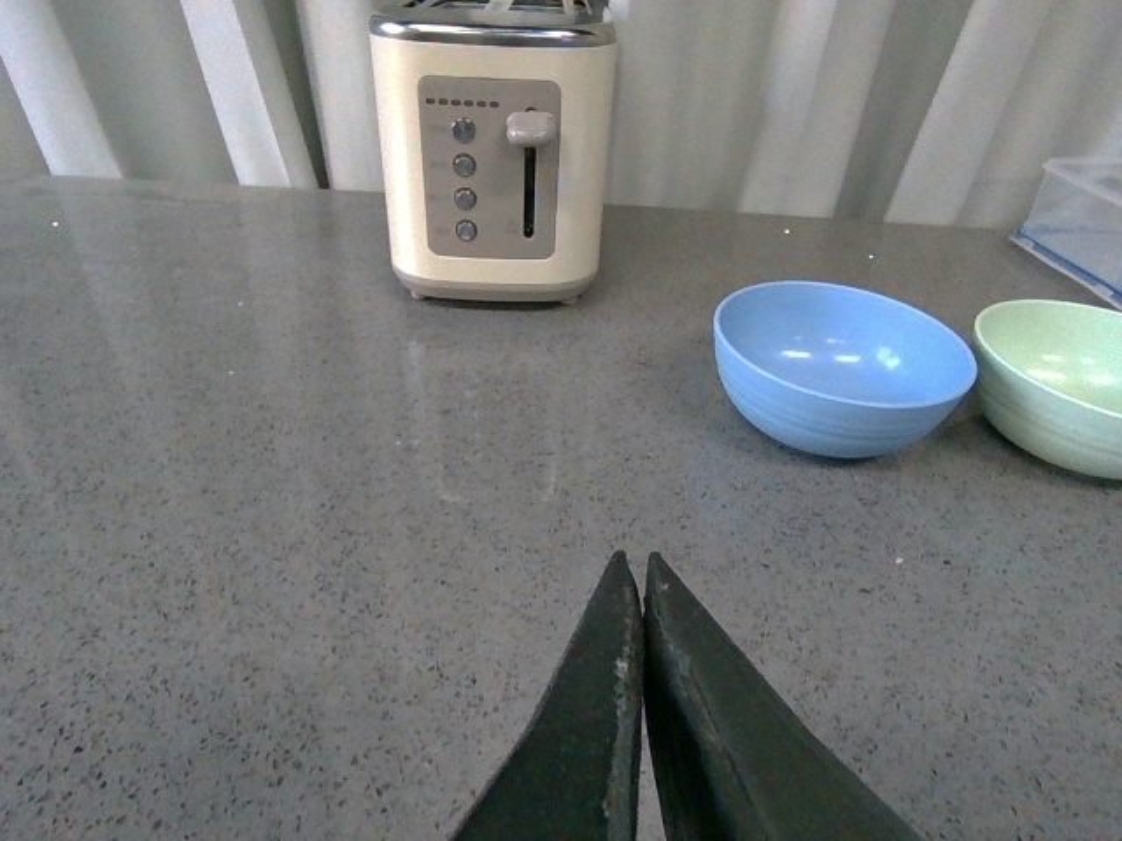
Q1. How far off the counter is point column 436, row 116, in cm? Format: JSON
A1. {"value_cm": 13.3}

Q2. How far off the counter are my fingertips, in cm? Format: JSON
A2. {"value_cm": 14.7}

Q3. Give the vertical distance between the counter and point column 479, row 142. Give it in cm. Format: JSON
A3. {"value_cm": 12.0}

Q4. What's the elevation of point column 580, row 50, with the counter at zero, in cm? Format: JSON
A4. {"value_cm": 17.1}

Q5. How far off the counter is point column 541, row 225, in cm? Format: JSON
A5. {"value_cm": 6.9}

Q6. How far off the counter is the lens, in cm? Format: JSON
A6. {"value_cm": 22.3}

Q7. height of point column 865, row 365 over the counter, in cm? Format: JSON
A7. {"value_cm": 2.3}

